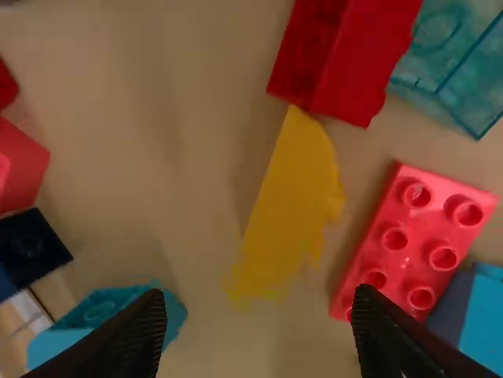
[request] Along the direction of approach, how far does the pink-red studded block near 23,157 lie ahead of the tips?
[A] 5.4 cm
[B] 2.6 cm
[reply] A
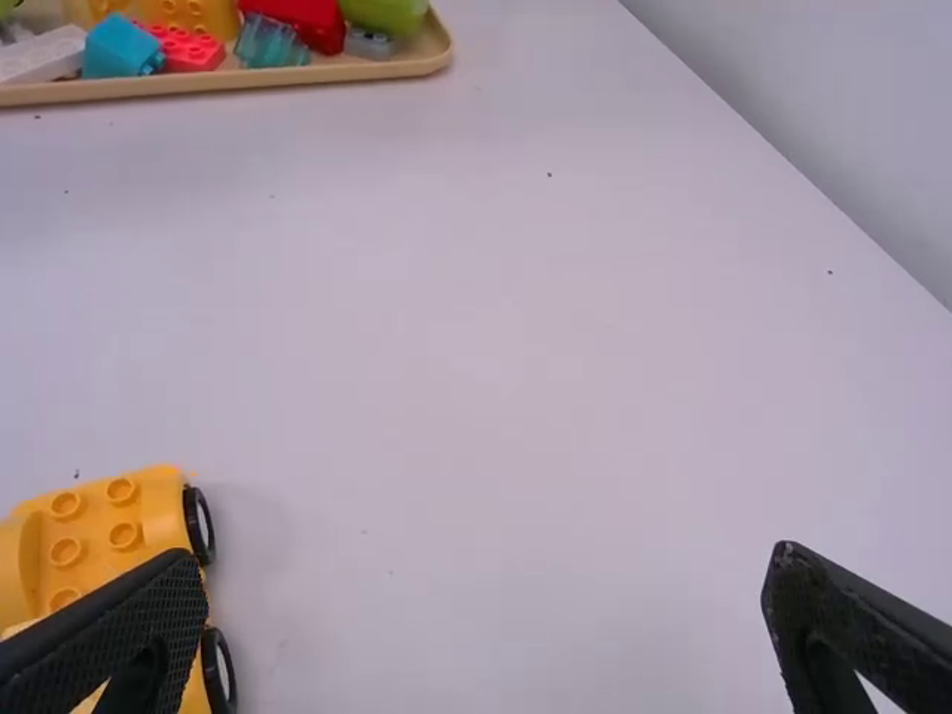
[request] Along the direction of approach, how far does the wooden tray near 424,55 lie ahead of the tips?
[A] 79.6 cm
[B] 40.4 cm
[C] 157.2 cm
[reply] B
